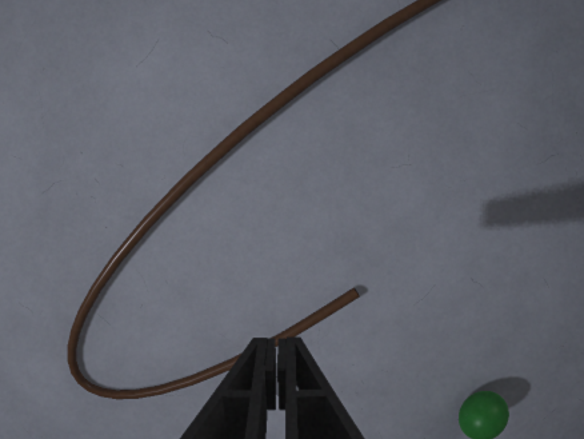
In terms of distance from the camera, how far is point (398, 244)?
23.2 cm

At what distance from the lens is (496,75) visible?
203 mm

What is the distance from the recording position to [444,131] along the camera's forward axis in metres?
0.212

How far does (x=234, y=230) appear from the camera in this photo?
0.734 feet

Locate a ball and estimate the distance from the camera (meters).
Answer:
[483, 415], 0.245 meters

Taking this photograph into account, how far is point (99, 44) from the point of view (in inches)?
7.36

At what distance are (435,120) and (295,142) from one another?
7.8cm

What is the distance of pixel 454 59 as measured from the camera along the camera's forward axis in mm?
200

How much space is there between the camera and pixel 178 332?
9.58 inches

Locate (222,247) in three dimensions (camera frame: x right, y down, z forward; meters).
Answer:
(-0.039, 0.016, 0.227)

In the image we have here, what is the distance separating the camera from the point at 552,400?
293 mm

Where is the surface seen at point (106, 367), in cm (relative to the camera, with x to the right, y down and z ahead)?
(-12.9, 10.3, 25.1)
